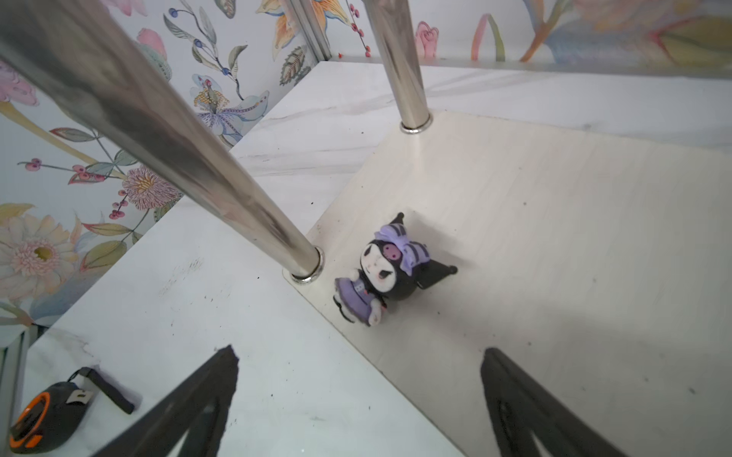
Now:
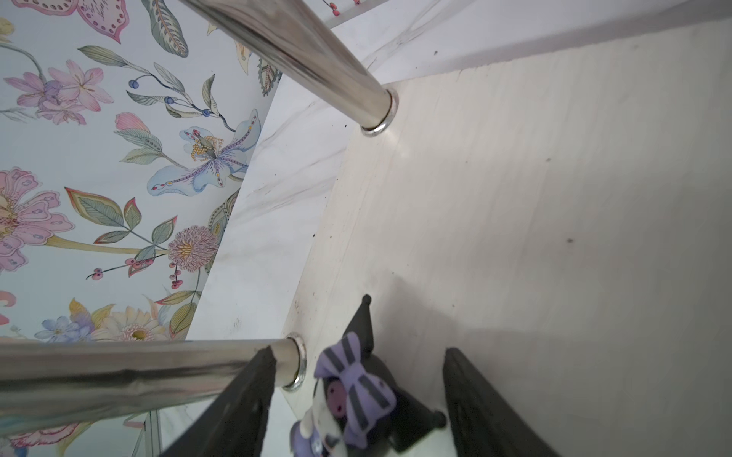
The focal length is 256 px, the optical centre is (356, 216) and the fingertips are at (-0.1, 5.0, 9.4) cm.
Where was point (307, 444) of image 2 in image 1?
[351, 287]
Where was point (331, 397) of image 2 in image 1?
[386, 251]
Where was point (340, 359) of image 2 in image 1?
[390, 231]
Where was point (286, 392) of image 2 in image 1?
[296, 283]
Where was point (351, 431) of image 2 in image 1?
[406, 264]
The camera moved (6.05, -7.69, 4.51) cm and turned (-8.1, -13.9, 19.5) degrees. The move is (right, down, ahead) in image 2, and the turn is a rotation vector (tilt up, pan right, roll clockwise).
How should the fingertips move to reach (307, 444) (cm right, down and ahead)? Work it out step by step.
In image 1: (351, 287)
Lens distortion: small
Corrected for the turn = (351, 287) rotated by (8.1, 13.9, -19.5) degrees = (431, 239)
Disparity in y = 239 - 444 = -205 px
Pixels from centre = 239 - 216 = 23 px
Depth = (focal length * move down - pixels from centre * move ahead) / disparity = (256 * (-7.69) - 23 * 4.51) / (-205) = (-1968.64 - 103.73) / (-205) = -2072.37 / (-205) = 10.1 cm
Right of the camera: about -1.9 cm
Down from the camera: about 8.5 cm
From the fingertips = (right, down, depth) - fingertips = (-1.9, 8.5, 10.1) - (-0.1, 5.0, 9.4) = (-1.8, 3.5, 0.7) cm
Between the fingers? no
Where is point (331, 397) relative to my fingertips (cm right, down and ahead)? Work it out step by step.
In image 1: (386, 251)
Lens distortion: small
Corrected for the turn = (386, 251) rotated by (8.1, 13.9, -19.5) degrees = (455, 193)
Disparity in y = 193 - 397 = -204 px
Pixels from centre = 193 - 216 = -23 px
Depth = (focal length * move down - pixels from centre * move ahead) / disparity = (256 * (-7.69) - (-23) * 4.51) / (-204) = (-1968.64 - (-103.73)) / (-204) = -1864.91 / (-204) = 9.1 cm
Right of the camera: about -0.9 cm
Down from the camera: about 6.1 cm
From the fingertips = (right, down, depth) - fingertips = (-0.9, 6.1, 9.1) - (-0.1, 5.0, 9.4) = (-0.8, 1.1, -0.3) cm
Between the fingers? yes
